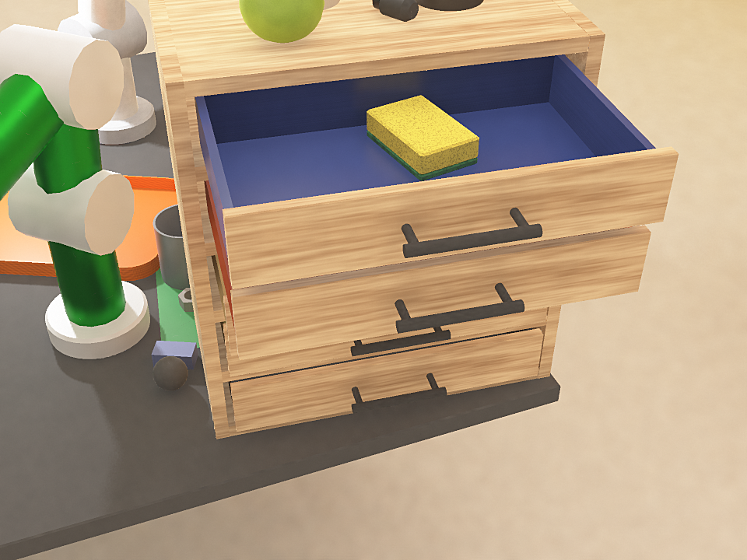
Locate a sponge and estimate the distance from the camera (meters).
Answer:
(422,138), 0.877 meters

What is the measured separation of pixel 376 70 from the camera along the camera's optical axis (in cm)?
88.3

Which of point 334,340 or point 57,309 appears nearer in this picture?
point 334,340

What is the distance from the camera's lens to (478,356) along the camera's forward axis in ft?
3.715

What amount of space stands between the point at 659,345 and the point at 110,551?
127.7 centimetres

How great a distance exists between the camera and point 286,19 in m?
0.862

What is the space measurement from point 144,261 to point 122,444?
0.352 meters

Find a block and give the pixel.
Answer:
(176, 351)

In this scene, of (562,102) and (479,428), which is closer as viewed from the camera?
(562,102)

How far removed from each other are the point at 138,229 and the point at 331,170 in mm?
648

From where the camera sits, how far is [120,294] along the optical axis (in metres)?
1.232

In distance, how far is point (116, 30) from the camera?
1.558m

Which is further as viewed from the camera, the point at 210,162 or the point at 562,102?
the point at 562,102

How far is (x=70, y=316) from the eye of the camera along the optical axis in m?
1.225

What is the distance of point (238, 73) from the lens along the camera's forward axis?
0.853 meters

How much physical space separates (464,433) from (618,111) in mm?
1213

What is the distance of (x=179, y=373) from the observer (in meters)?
1.160

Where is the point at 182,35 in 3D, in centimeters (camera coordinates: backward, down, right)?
(-91.8, -23.6, -18.4)

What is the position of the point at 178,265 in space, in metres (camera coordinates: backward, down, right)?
(-1.312, -0.020, -0.269)
